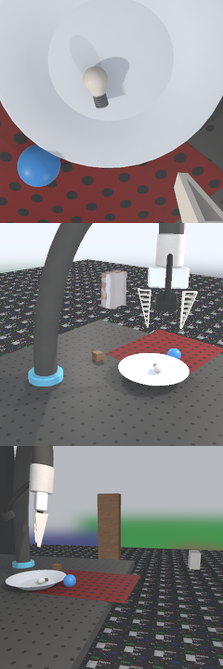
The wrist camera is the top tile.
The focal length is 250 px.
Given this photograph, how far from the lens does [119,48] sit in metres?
0.20

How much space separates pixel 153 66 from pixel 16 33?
11.3cm

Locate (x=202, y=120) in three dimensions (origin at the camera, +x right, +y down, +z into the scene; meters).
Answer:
(0.079, 0.008, 0.218)

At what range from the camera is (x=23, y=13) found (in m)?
0.18

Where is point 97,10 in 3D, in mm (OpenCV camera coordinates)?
(-11, -78, 191)

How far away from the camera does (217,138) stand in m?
0.26

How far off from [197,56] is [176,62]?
1.7 cm

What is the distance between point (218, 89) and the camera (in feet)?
0.68

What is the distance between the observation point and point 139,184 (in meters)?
0.28

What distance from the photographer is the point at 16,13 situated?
0.18 metres

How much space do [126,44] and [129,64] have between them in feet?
0.06

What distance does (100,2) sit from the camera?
18.8 centimetres

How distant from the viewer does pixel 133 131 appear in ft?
0.77

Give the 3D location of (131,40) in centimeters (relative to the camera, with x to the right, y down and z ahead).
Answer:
(1.6, -5.8, 20.2)

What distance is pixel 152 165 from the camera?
10.48 inches
